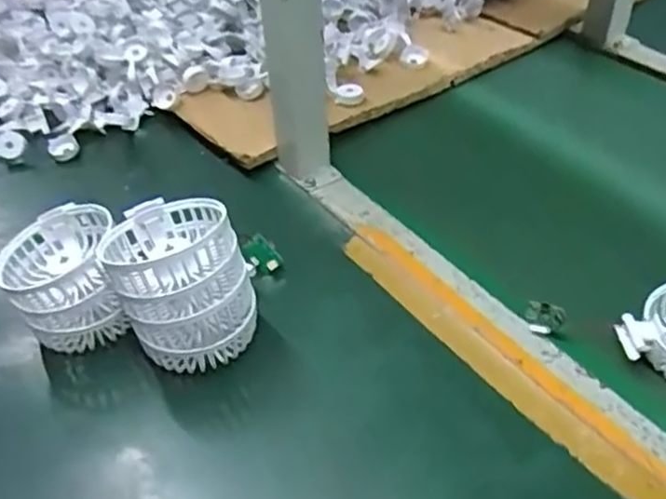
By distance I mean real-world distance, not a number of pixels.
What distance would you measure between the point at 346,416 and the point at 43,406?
8.76 inches

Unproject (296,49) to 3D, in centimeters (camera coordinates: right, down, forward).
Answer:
(-3.1, -17.0, 59.2)

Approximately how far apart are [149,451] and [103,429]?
0.04 metres

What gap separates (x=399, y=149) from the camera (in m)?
0.74

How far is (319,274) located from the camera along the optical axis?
1.893ft

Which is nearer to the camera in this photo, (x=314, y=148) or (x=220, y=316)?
(x=220, y=316)

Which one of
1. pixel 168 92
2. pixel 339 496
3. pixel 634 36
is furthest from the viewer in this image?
pixel 634 36

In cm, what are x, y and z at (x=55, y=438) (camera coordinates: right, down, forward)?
(-19.3, 13.1, 48.0)

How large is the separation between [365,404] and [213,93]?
42.4cm

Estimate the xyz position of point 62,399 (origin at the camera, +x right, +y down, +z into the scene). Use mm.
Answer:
(-197, 109, 502)

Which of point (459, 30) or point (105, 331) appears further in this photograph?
point (459, 30)

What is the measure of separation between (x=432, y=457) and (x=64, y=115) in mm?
538

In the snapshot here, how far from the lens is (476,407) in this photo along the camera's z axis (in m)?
0.46

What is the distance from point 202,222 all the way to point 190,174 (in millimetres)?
204

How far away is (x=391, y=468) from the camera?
1.412 feet

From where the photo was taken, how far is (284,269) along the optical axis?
585 mm

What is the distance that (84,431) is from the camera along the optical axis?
482 mm

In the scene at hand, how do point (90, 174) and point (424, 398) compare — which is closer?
point (424, 398)

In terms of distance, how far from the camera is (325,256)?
1.936 feet

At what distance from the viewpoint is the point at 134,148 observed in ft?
2.43

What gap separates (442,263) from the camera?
57.1 cm

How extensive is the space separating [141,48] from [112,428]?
433mm

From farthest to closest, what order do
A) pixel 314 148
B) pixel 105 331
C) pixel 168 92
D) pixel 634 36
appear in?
pixel 634 36 > pixel 168 92 > pixel 314 148 > pixel 105 331
